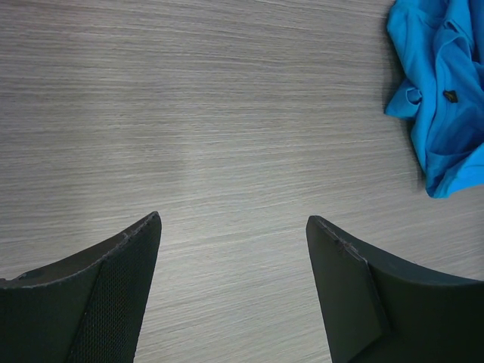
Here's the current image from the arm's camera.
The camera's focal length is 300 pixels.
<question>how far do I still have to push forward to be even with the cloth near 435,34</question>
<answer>30.5 cm</answer>
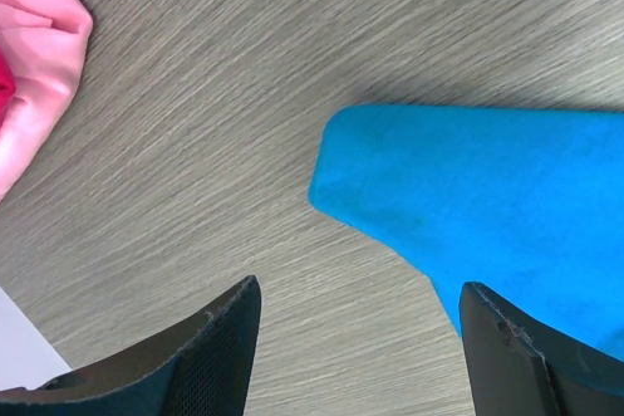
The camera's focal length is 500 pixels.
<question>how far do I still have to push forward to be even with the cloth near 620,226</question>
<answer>4.8 cm</answer>
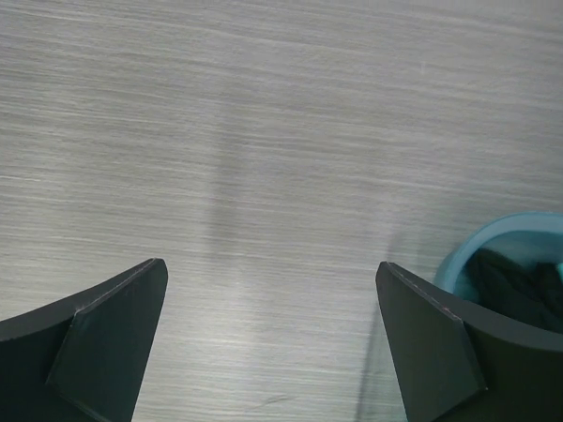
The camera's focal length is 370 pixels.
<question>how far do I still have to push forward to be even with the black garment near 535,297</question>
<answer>7.6 cm</answer>
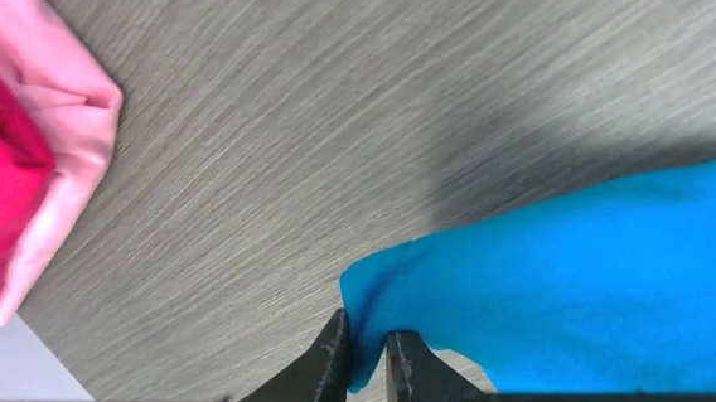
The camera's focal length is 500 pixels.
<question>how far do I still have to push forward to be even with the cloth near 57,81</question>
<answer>15.1 cm</answer>
